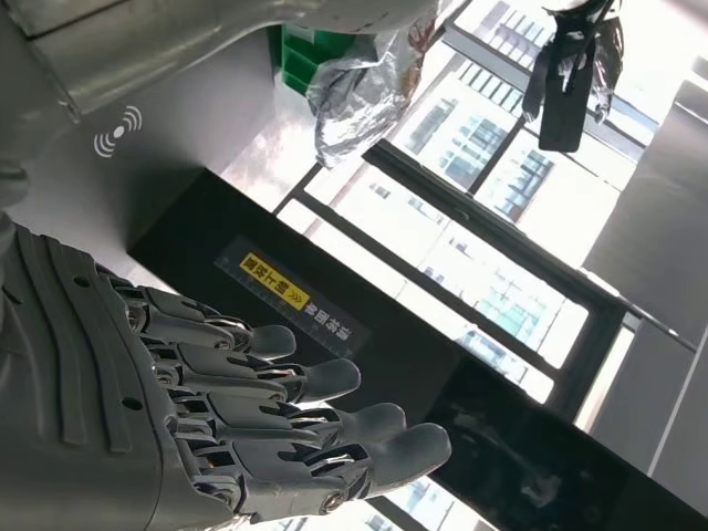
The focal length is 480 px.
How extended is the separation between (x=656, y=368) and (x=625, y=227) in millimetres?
809

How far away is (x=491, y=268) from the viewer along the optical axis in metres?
2.704

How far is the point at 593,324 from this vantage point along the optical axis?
2554 millimetres

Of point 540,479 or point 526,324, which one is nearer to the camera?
point 540,479

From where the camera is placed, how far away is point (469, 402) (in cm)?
53.6

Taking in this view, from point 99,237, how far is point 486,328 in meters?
2.331

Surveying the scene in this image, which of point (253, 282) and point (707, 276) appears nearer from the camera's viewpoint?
point (253, 282)

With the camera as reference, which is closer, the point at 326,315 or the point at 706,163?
the point at 326,315

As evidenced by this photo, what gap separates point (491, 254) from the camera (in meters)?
2.734

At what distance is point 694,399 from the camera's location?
2.303 metres

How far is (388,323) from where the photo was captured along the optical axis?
55.5 centimetres

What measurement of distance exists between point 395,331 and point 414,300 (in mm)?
2098

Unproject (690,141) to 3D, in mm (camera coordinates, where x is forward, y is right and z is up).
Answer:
(2992, 2063, 764)

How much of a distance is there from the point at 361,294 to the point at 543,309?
2304 millimetres

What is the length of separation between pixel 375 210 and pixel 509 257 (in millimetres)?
804

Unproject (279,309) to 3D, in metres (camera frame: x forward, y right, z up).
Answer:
(0.551, -0.087, -0.051)

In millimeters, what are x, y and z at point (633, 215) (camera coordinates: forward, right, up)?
(2774, 1592, 287)

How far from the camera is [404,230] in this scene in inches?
109.16

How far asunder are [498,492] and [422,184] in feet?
8.116

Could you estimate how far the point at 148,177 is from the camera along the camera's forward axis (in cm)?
51.2

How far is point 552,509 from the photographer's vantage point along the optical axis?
0.510 meters
